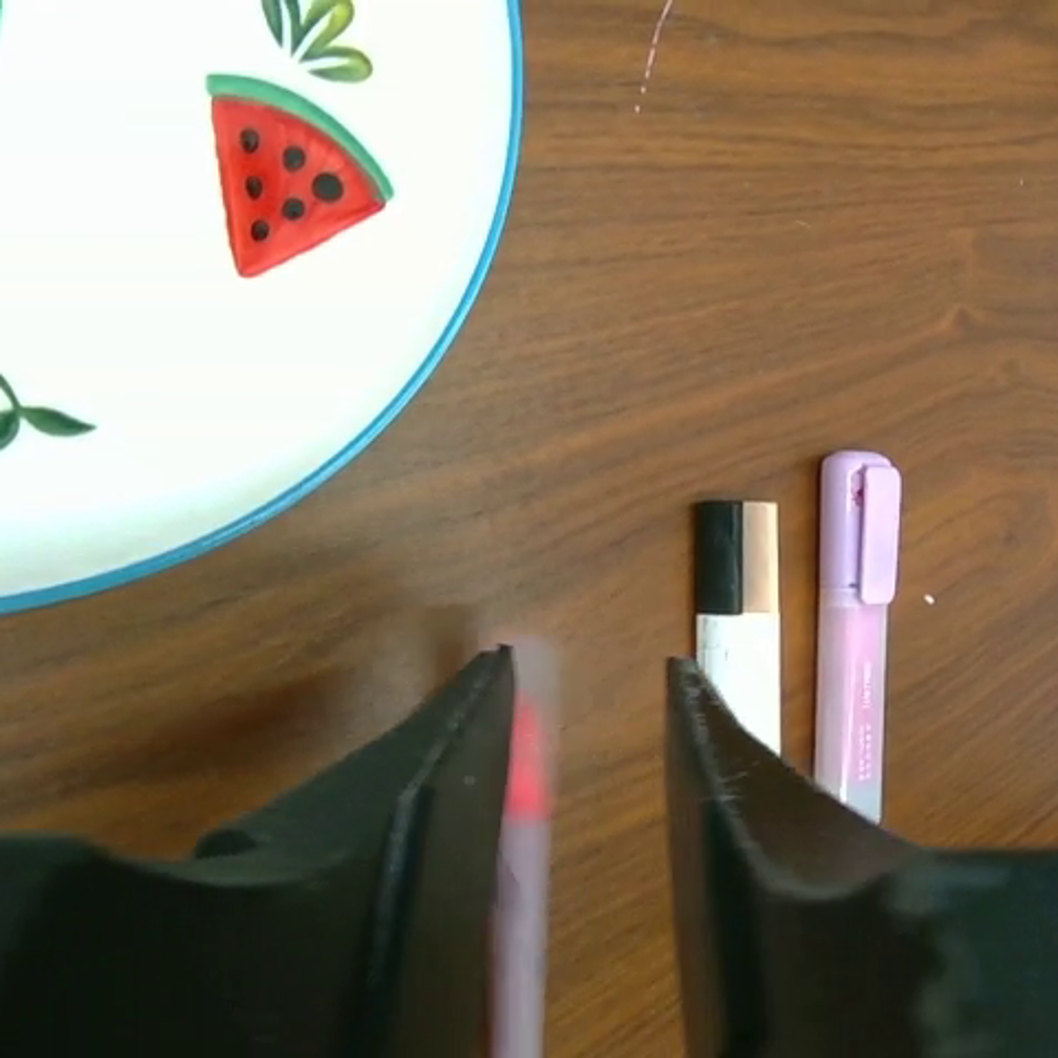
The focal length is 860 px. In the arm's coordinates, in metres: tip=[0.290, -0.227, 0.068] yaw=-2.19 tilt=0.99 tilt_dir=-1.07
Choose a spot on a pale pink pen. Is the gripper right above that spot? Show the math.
Pale pink pen: at (862, 486)
Spot straight below the gripper: (458, 645)
Gap right in the image ≈ 0.118 m
Gap up in the image ≈ 0.041 m
Image right, in the arm's axes = (cos(yaw), sin(yaw)) = (cos(-2.19), sin(-2.19)) = (-0.580, -0.814)
Image up, in the arm's axes = (-sin(yaw), cos(yaw)) = (0.814, -0.580)
Move = gap right × image right + gap up × image up = 0.118 × (-0.580, -0.814) + 0.041 × (0.814, -0.580) = (-0.035, -0.120) m
New position = tip + move = (0.290, -0.227) + (-0.035, -0.120) = (0.255, -0.347) m
Distance to move = √((-0.035)² + (-0.120)²) = 0.125 m
Lined up (within 0.02 m)? 0.125 ≥ 0.02, so no
